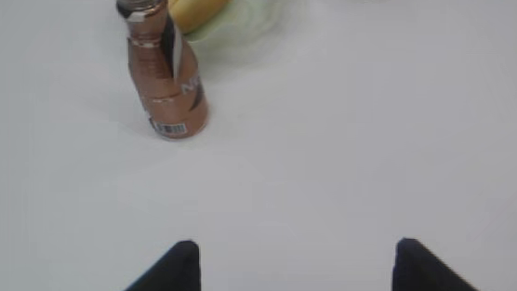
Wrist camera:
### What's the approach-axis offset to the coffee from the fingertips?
261 millimetres

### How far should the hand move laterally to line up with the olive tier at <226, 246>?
can't see any olive tier

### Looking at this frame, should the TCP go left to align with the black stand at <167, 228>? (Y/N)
no black stand visible

